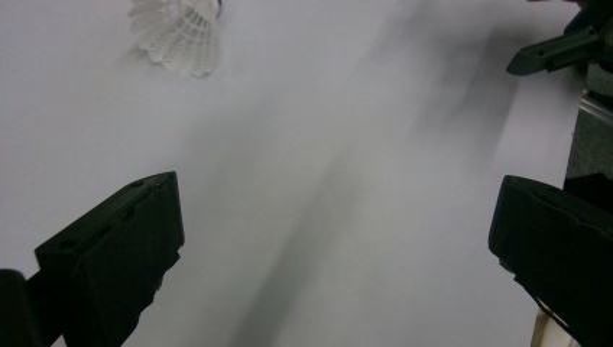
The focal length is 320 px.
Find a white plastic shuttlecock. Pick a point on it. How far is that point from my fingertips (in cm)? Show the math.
Where the fingertips would meet: at (333, 194), depth: about 11.4 cm
White plastic shuttlecock: at (175, 23), depth: about 25.4 cm
Ahead = object depth - fingertip depth = 25.4 - 11.4 = 14.0 cm
Right of the fingertips: about -11.6 cm
Down from the fingertips: about -13.0 cm
Total distance = sqrt(ahead^2 + right^2 + down^2) = sqrt(14.0^2 + (-11.6)^2 + (-13.0)^2) = 22.4 cm
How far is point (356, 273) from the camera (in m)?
0.208
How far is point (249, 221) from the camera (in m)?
0.211
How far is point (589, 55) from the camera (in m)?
0.181
